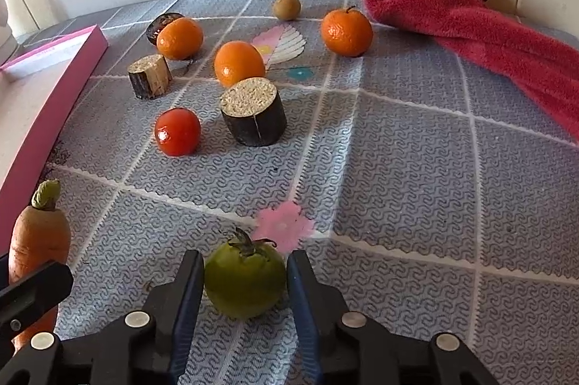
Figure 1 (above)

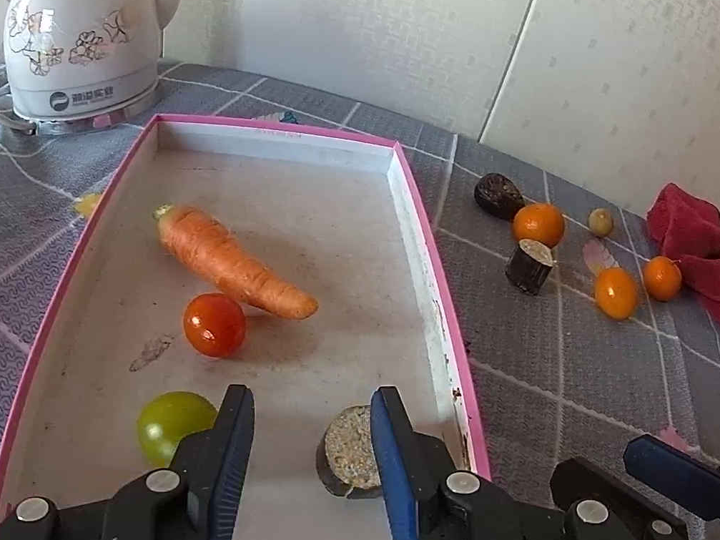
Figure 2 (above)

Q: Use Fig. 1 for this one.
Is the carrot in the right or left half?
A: Left
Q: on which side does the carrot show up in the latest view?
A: Left
